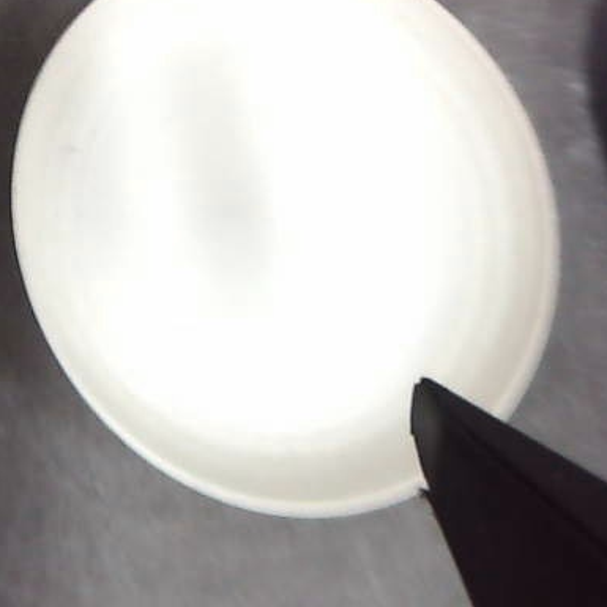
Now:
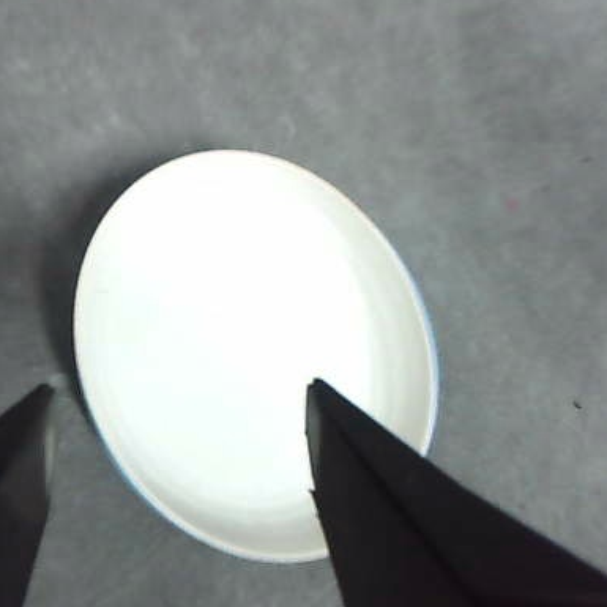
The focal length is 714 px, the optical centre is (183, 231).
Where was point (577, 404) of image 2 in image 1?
out of view
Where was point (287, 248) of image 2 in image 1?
out of view
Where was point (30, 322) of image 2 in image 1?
[571, 26]
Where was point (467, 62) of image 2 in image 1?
out of view
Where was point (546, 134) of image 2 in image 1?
out of view
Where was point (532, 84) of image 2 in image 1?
out of view
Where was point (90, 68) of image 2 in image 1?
out of view
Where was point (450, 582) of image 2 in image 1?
on the gripper
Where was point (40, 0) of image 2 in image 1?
out of view
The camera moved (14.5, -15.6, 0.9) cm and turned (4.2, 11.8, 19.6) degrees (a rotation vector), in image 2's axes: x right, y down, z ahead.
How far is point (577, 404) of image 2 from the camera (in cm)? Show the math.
In image 1: out of view, so can't triangulate
Depth ≈ 44.7 cm
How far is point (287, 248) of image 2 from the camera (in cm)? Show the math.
In image 1: out of view, so can't triangulate
Depth ≈ 41.0 cm
